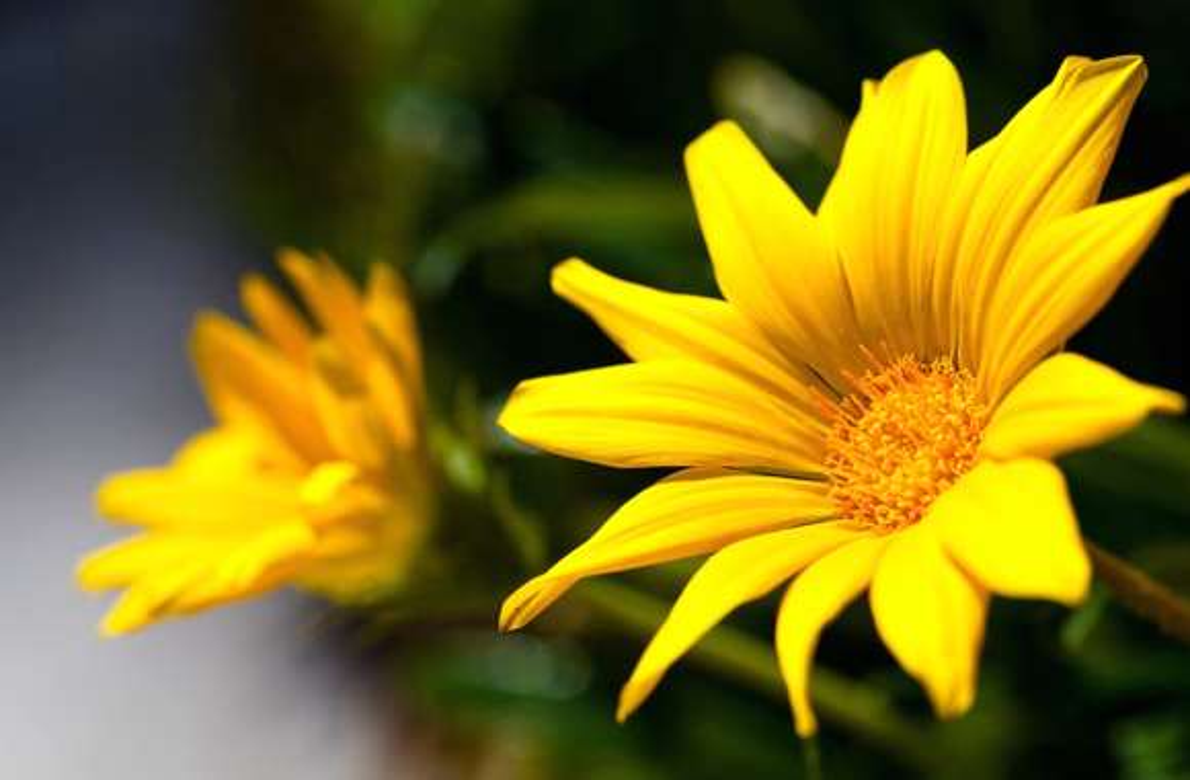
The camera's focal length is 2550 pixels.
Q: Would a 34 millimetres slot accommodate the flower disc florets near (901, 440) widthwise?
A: yes
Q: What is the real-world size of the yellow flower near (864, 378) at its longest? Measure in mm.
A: 76 millimetres
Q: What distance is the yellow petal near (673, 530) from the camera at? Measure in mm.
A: 225 millimetres
